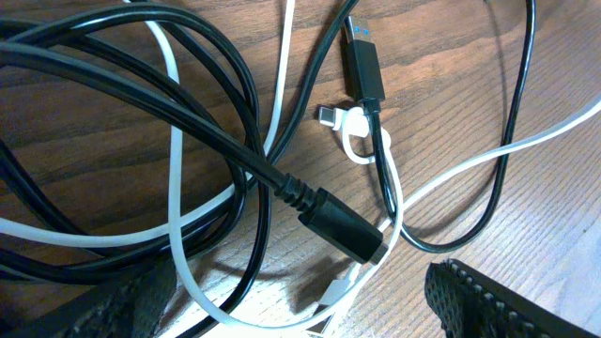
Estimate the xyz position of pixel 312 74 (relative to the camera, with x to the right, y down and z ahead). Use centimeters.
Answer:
(0.4, -4.1, 13.1)

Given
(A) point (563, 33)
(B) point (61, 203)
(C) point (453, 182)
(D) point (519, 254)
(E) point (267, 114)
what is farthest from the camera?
(A) point (563, 33)

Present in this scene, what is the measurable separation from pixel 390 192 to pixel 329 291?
0.176 feet

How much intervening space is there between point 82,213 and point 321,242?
0.090 m

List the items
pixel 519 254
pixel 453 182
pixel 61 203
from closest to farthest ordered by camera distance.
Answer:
pixel 61 203 → pixel 453 182 → pixel 519 254

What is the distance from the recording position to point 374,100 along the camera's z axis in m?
0.139

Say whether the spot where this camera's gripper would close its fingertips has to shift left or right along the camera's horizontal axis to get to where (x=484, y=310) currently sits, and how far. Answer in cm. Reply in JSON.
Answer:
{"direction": "right", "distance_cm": 4.4}

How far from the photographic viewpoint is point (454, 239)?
177mm

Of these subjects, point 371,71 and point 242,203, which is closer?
point 242,203

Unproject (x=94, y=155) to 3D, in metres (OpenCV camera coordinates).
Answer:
(-0.067, -0.005, 0.097)

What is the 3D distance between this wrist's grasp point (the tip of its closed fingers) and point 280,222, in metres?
0.034

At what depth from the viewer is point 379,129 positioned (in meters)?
0.140

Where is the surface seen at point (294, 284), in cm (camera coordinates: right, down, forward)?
(-0.4, 4.8, 12.9)

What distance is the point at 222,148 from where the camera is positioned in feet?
0.273

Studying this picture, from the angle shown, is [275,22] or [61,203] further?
[275,22]

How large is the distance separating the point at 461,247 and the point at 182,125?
164 mm

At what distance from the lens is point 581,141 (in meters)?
0.252

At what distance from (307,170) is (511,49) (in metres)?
0.179

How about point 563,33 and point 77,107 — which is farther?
point 563,33

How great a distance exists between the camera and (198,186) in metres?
0.112

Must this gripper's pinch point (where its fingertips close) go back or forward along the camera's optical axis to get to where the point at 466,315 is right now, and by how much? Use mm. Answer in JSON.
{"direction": "back", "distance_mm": 17}

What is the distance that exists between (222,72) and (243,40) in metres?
0.020

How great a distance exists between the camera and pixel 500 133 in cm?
19.9

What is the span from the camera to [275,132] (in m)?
0.124

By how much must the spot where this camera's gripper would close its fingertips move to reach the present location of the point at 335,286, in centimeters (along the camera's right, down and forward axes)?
(1.5, 1.8, 4.0)

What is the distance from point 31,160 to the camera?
0.090 m

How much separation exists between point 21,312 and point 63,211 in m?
0.030
